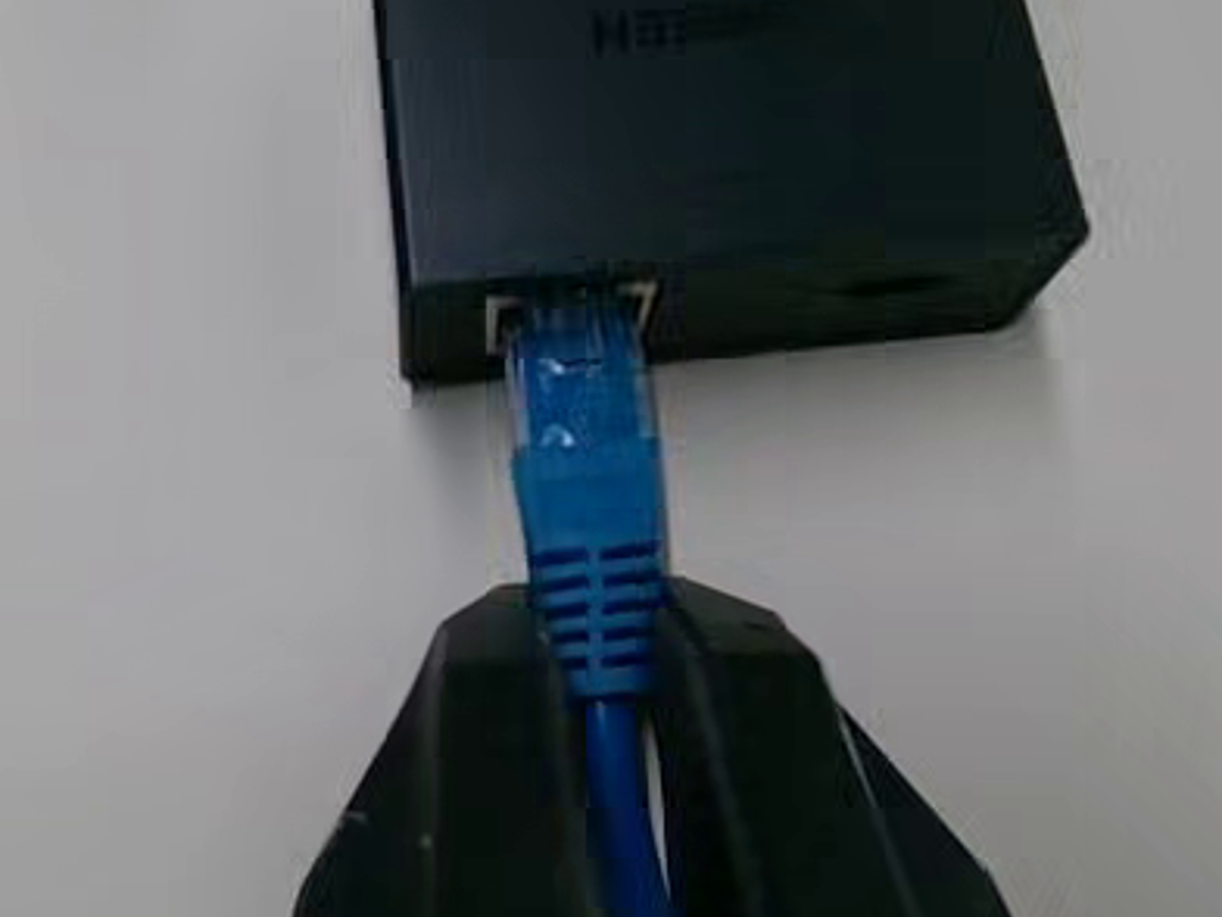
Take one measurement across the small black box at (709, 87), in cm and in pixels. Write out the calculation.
Physical size ≈ 5.5 cm
Opposite edges: (389, 114), (1038, 61)
Apparent size = √((1038 − 389)² + (114 − 61)²) = 651 px
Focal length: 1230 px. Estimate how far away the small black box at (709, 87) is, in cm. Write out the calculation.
Depth = focal length × physical size / apparent size = 1230 × 5.5 / 651 = 10.4 cm
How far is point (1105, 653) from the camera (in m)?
0.107
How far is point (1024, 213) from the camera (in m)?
0.098
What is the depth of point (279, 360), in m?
0.116
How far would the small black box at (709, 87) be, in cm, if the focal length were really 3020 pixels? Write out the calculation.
Depth = focal length × physical size / apparent size = 3020 × 5.5 / 651 = 25.5 cm
